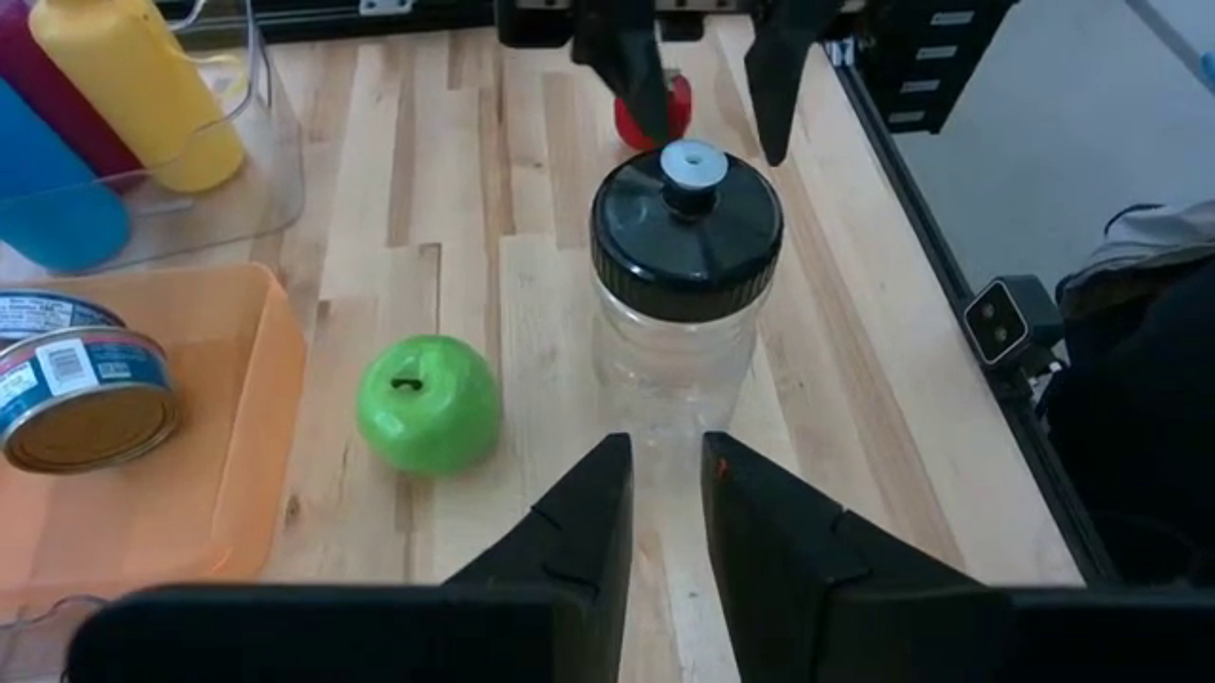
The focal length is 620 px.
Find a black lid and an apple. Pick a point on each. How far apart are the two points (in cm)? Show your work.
Black lid: at (686, 209), depth ≈ 19.7 cm
Apple: at (428, 387), depth ≈ 33.1 cm
Difference across the image ≈ 13.9 cm
Depth difference = 33.1 - 19.7 = 13.4 cm
Straight-line distance = √(difference across the image² + depth difference²) = √(13.9² + 13.4²) = 19.3 cm
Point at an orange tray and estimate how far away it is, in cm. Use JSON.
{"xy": [158, 520], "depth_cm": 36.1}
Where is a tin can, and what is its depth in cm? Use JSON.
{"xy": [86, 387], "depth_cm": 32.2}
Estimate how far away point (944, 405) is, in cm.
39.5
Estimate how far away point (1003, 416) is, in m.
0.390
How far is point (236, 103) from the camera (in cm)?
54.0
